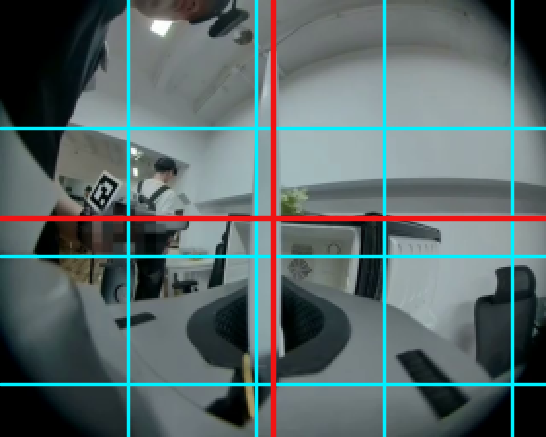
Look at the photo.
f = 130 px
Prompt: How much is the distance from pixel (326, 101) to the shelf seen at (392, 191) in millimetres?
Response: 830 mm

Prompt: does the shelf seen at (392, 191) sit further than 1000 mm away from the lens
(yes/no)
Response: no

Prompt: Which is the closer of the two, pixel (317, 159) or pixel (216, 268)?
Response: pixel (317, 159)

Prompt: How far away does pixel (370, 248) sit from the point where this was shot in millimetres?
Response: 182 mm

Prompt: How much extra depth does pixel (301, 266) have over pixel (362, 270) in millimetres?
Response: 282 mm

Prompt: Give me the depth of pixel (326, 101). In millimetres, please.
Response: 781 mm

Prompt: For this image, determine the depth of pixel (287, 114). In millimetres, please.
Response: 996 mm

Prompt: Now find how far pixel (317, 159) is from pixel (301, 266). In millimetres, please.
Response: 661 mm

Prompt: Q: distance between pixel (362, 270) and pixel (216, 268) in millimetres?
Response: 1235 mm

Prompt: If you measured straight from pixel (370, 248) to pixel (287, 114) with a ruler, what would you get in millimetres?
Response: 1266 mm

